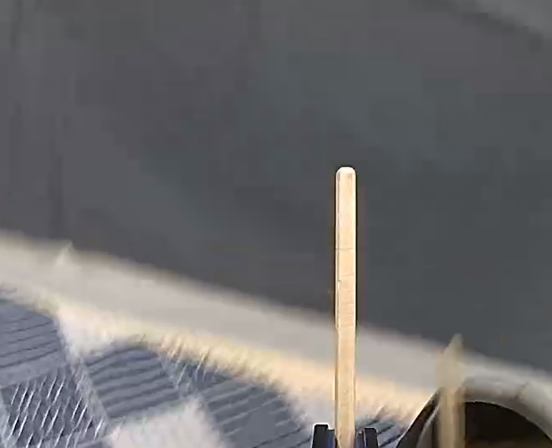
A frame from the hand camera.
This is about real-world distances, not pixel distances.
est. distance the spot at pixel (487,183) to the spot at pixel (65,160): 35.1 cm
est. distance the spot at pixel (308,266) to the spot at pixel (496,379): 23.3 cm
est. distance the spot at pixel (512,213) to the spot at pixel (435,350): 16.8 cm
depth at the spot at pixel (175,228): 44.9 cm
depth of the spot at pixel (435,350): 48.0 cm
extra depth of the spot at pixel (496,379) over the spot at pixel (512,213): 9.1 cm
